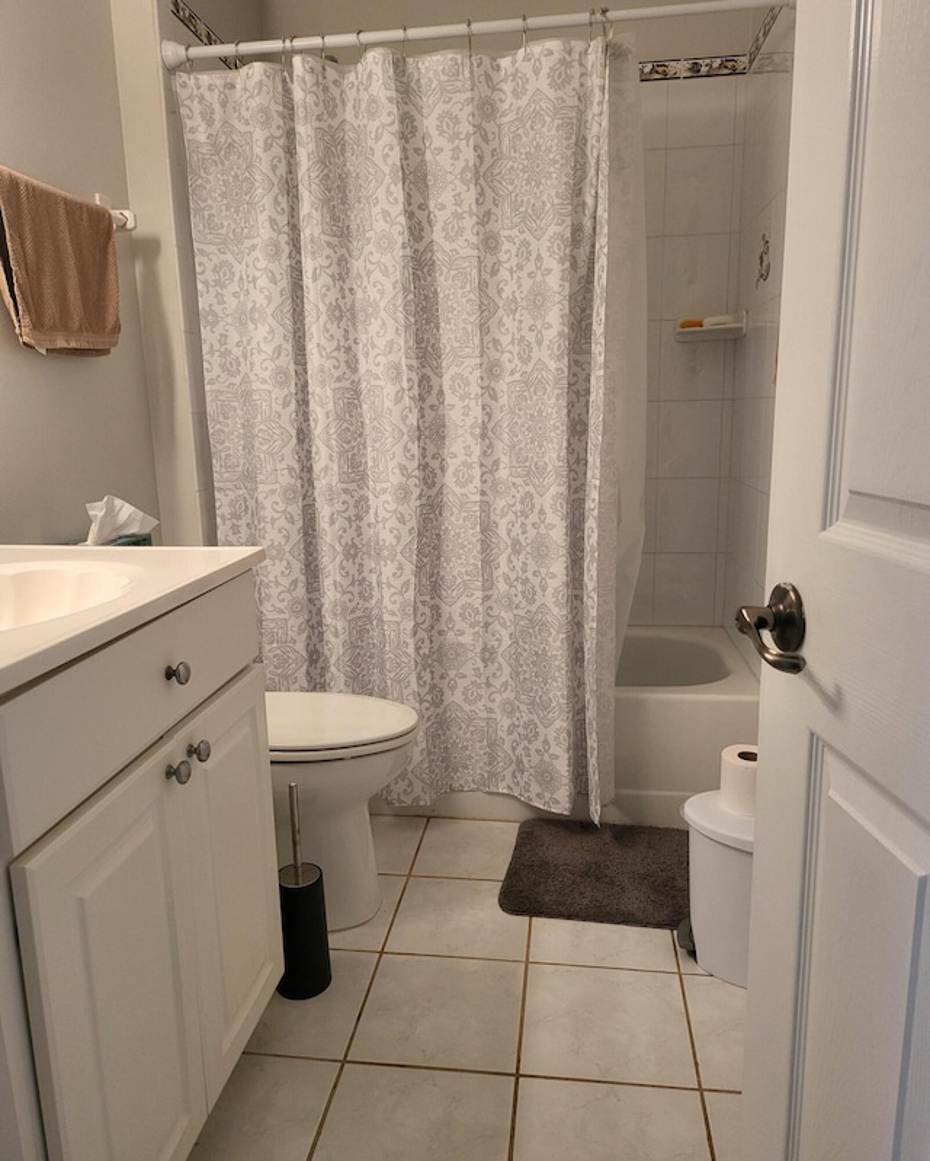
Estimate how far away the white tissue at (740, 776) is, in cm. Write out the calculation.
Edge pixels: (740, 744), (737, 814)
Physical size ≈ 13.6 cm
Apparent size = sqrt((740 - 737)^2 + (814 - 744)^2) = 70 px
Focal length ≈ 870 px
Depth = focal length * physical size / apparent size = 870 * 13.6 / 70 = 169.0 cm
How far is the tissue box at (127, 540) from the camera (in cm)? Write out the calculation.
Edge pixels: (108, 541), (152, 540)
Physical size ≈ 9.2 cm
Apparent size = sqrt((152 - 108)^2 + (541 - 540)^2) = 44 px
Depth = focal length * physical size / apparent size = 870 * 9.2 / 44 = 181.9 cm
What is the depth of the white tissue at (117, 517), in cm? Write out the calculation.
Edge pixels: (89, 522), (158, 522)
Physical size ≈ 14.3 cm
Apparent size = 158 - 89 = 69 px
Depth = focal length * physical size / apparent size = 870 * 14.3 / 69 = 180.3 cm
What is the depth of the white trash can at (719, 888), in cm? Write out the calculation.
Edge pixels: (717, 791), (726, 982)
Physical size ≈ 37.1 cm
Apparent size = sqrt((726 - 717)^2 + (982 - 791)^2) = 191 px
Depth = focal length * physical size / apparent size = 870 * 37.1 / 191 = 169.0 cm
